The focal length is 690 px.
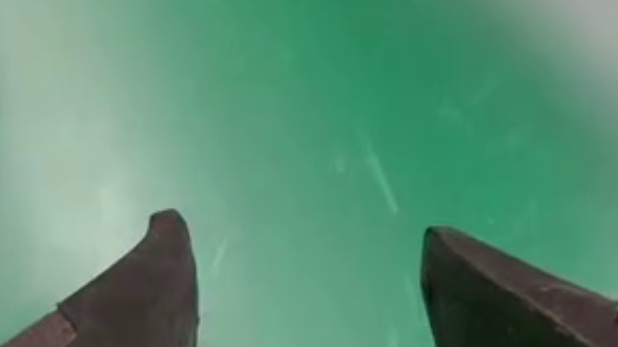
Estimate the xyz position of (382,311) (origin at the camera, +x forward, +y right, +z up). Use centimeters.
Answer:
(17.9, 1.8, -3.5)

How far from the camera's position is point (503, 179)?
0.700ft

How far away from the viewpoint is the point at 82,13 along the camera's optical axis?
165 mm

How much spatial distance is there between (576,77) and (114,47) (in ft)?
0.530

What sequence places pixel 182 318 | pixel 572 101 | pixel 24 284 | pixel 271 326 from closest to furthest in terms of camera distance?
pixel 182 318 < pixel 24 284 < pixel 271 326 < pixel 572 101

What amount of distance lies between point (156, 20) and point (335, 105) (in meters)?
0.054

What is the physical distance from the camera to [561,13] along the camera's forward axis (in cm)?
25.3

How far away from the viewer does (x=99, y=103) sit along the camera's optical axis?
160mm

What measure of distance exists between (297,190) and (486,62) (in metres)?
0.087

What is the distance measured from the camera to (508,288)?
0.082m

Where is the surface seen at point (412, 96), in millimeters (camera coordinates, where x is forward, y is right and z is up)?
(207, 30, 23)

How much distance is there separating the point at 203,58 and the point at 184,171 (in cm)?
3.2

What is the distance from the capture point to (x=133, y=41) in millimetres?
169

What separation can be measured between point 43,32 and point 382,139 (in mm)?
95

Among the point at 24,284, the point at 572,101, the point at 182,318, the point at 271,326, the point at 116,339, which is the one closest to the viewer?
the point at 116,339

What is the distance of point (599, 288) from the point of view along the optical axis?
0.218 meters

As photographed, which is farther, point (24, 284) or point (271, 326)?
point (271, 326)

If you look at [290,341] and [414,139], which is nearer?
[290,341]

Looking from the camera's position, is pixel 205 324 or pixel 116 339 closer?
pixel 116 339

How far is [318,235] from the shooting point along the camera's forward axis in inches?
6.99

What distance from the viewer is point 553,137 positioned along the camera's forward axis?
0.230 meters

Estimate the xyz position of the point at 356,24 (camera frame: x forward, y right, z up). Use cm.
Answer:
(20.6, 1.4, 4.5)

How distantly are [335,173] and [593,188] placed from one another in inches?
3.79
